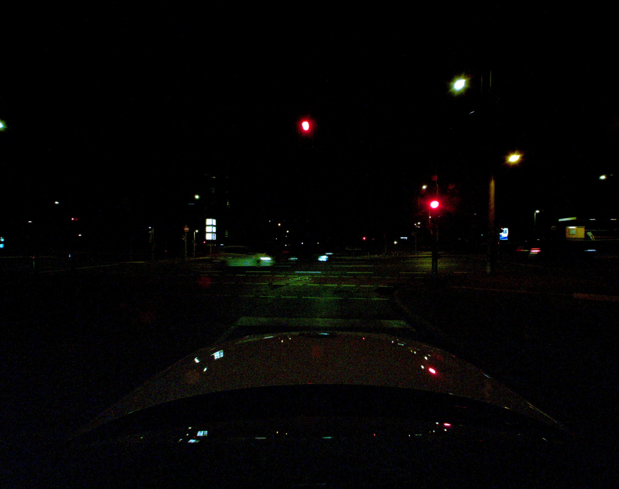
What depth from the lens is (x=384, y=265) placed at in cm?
1682

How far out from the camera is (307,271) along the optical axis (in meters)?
13.5

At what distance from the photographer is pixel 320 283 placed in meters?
9.53

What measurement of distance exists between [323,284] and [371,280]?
2369mm

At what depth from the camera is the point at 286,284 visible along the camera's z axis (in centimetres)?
915

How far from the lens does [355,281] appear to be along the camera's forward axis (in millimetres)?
10079

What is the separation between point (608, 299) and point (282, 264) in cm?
1613

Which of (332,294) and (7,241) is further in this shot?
(7,241)

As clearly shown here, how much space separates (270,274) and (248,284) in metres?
3.03

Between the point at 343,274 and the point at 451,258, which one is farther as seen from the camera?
the point at 451,258

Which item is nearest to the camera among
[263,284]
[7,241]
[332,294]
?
[332,294]

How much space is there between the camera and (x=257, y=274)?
12.3 m

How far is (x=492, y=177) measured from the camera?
11.3m

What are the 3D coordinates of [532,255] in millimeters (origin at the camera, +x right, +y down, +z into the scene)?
(16355, 902, 17328)

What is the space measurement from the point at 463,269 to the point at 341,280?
28.1 feet

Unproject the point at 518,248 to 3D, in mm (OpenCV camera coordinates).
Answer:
(15994, 411, 18077)

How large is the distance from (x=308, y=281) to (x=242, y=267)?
8.07 m

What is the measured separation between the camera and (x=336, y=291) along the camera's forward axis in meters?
7.92

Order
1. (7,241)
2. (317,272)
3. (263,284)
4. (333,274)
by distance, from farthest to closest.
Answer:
1. (7,241)
2. (317,272)
3. (333,274)
4. (263,284)

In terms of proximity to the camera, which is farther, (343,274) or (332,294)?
(343,274)

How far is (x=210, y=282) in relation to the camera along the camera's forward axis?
967 cm

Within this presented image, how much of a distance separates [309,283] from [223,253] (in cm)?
870

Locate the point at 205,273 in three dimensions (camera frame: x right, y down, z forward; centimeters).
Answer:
(-601, 168, 1285)
